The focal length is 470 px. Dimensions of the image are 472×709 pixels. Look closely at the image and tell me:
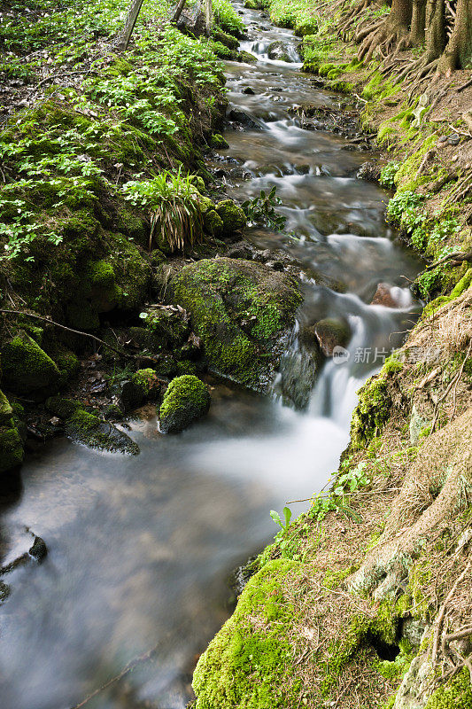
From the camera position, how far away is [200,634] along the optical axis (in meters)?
3.69

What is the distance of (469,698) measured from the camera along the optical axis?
5.70ft

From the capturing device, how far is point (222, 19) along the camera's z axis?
20.1 meters

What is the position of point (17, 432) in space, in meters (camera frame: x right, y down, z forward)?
(-2.12, 0.76, 4.55)

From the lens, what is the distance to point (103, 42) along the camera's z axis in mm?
11133

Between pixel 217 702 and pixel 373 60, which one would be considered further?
pixel 373 60

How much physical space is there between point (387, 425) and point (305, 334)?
2.36m

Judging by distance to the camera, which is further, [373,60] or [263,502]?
[373,60]

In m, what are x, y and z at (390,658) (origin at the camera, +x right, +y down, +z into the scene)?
(0.85, 1.67, 2.57)

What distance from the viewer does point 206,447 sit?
215 inches

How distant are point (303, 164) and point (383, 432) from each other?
8.57 m

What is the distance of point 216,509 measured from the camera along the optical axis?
4.79 meters

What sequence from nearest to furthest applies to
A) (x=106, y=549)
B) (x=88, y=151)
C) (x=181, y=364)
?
(x=106, y=549) < (x=181, y=364) < (x=88, y=151)

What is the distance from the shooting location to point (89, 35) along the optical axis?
11195 mm

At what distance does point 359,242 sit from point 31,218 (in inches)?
212

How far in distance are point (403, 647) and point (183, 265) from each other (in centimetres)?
542

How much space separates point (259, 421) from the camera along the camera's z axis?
5762mm

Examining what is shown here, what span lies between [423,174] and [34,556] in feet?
28.4

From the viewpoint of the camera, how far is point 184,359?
20.1ft

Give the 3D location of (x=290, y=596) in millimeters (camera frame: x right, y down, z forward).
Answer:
(340, 1526, 2959)

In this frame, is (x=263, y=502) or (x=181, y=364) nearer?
(x=263, y=502)

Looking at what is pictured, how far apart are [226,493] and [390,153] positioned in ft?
31.2

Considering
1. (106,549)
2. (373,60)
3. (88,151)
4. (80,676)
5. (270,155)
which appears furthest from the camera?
(373,60)
